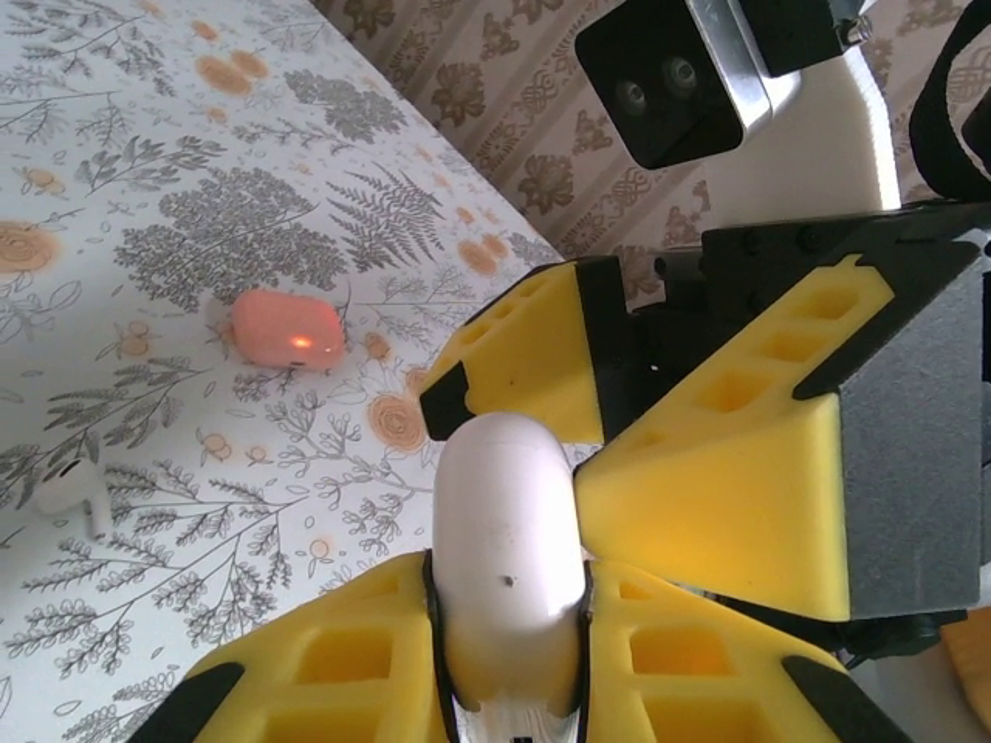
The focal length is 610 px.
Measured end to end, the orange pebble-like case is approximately 5.8 cm.
